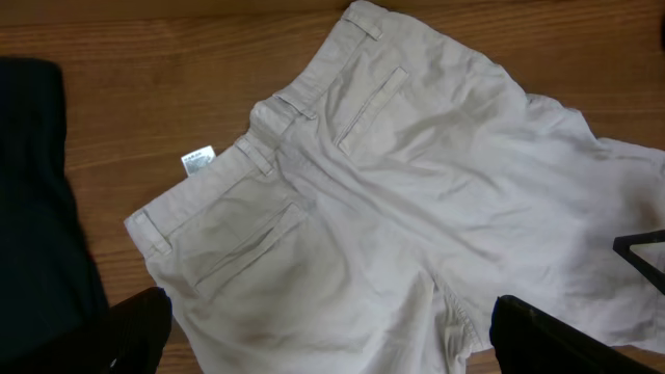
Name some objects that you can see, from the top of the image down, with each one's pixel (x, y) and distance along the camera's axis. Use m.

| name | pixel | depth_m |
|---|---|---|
| beige pants | [372, 213] | 0.405 |
| dark green cloth | [50, 285] | 0.346 |

